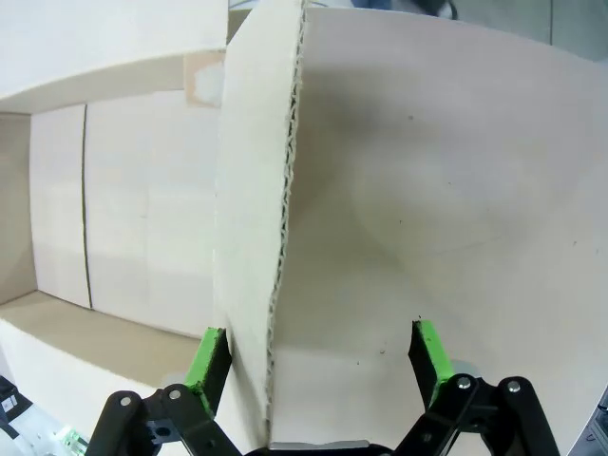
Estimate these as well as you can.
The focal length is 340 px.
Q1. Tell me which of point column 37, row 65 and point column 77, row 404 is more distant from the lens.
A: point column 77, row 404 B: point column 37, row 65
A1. A

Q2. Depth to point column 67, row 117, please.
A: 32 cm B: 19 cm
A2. A

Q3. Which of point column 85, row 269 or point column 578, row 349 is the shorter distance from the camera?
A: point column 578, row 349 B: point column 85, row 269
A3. A

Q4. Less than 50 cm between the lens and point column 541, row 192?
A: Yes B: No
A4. A

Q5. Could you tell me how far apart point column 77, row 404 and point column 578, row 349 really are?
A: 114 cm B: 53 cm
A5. B

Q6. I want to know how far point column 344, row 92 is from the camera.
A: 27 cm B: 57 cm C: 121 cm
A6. A

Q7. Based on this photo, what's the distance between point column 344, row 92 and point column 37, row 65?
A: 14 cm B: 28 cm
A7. B

